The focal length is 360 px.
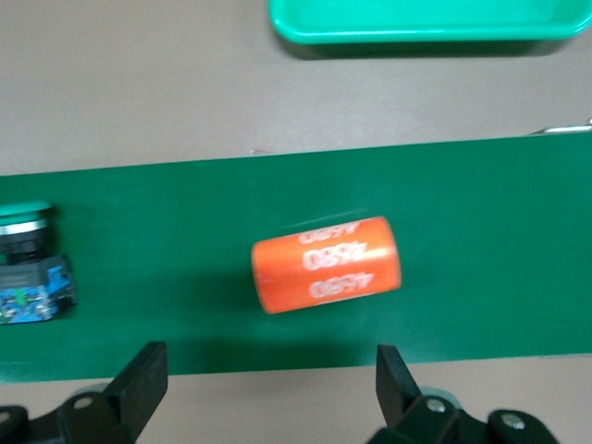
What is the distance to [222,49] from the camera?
307 millimetres

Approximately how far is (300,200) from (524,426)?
0.566 feet

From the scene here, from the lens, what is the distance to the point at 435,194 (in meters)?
0.24

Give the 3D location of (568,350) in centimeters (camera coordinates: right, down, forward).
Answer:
(18.2, 8.5, 23.9)

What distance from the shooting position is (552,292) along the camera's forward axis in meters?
0.24

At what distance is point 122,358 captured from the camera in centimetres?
25.2

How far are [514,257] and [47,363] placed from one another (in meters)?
0.33

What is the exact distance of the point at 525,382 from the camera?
311mm

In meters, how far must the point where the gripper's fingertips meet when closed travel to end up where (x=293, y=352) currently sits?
0.09

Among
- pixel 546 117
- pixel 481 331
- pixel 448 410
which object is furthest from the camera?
pixel 546 117

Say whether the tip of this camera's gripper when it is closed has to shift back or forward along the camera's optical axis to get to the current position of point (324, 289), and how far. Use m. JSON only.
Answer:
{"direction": "forward", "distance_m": 0.046}

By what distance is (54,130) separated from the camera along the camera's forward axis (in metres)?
0.32

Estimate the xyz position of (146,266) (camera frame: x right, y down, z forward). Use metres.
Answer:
(-0.105, 0.030, 0.247)

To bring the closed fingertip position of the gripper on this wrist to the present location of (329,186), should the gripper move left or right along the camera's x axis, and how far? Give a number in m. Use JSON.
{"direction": "right", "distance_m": 0.032}

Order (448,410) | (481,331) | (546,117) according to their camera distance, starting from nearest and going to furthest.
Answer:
1. (448,410)
2. (481,331)
3. (546,117)

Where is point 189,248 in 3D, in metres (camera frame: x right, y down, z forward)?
(-0.075, 0.017, 0.245)

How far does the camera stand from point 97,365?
0.829 ft

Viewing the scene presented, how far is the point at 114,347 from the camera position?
252 millimetres

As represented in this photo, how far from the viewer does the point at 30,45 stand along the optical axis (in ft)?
1.03

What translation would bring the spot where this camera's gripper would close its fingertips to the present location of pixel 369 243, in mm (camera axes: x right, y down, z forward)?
(52, -48, 43)

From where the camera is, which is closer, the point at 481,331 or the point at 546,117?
the point at 481,331

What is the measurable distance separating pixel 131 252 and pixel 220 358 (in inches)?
3.77

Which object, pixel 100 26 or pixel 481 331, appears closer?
pixel 481 331

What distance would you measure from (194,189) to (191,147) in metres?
0.09

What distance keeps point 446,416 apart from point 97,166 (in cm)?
32.8

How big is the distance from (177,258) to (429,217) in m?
0.17
